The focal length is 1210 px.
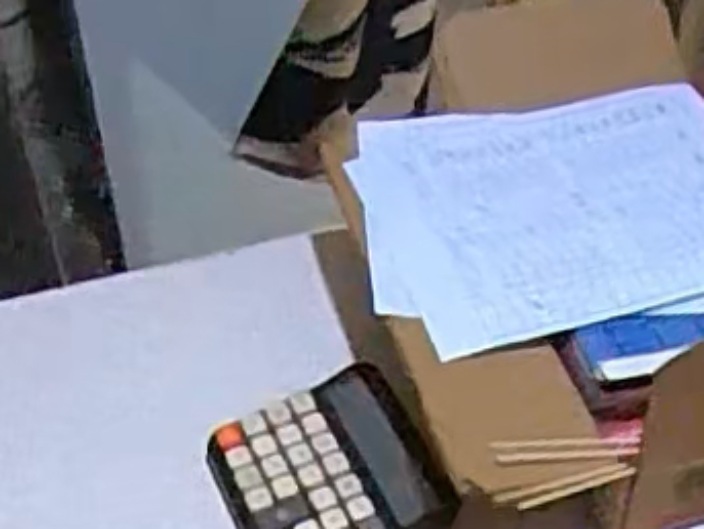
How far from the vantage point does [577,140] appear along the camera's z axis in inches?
35.03

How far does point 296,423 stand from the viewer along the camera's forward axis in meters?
0.827

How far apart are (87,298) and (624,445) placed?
44.9 cm

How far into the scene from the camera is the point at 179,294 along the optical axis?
97.3cm

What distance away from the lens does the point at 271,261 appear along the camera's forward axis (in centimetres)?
100.0

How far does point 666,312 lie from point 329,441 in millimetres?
242

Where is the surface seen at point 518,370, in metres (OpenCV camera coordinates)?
(0.107, 0.068, 0.772)

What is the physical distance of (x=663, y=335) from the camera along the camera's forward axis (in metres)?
0.787

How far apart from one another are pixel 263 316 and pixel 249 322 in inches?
0.49

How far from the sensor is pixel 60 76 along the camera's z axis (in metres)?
1.352

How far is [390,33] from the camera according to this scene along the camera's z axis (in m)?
1.767

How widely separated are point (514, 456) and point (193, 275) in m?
0.367

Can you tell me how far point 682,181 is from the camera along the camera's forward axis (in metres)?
0.860

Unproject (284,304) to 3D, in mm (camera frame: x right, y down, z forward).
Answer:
(-54, 32, 971)

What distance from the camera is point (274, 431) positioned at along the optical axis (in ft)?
2.717

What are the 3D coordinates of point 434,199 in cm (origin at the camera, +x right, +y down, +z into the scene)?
(6.1, -4.8, 89.5)
